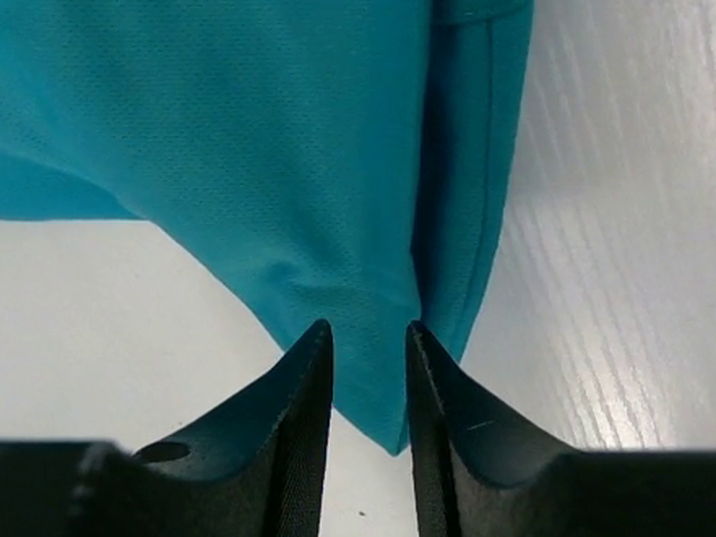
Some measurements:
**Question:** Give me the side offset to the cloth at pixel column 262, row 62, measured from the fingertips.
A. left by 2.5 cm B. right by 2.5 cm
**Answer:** A.

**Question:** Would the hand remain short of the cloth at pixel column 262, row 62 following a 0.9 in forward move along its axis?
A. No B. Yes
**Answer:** B.

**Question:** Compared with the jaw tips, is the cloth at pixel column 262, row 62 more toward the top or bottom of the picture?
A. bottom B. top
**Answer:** B.

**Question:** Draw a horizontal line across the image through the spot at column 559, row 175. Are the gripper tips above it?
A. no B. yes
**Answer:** A.

